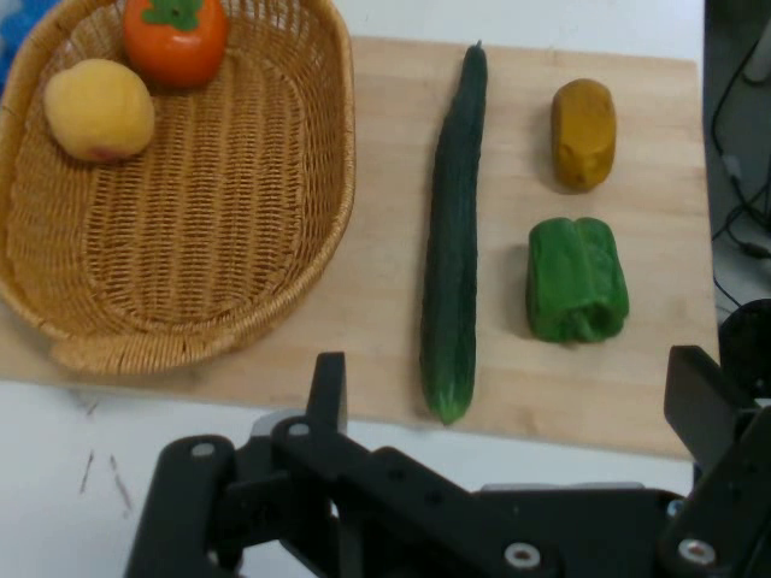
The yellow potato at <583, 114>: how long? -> roughly 8.8 cm
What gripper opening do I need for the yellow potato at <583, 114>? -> roughly 4.7 cm
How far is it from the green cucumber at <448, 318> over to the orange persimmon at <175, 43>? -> roughly 31.6 cm
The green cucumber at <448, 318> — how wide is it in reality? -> roughly 3.4 cm
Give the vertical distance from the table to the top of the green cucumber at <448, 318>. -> roughly 5.2 cm
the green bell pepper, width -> roughly 6.4 cm
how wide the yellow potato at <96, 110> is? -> roughly 7.8 cm
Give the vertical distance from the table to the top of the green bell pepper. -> roughly 6.9 cm
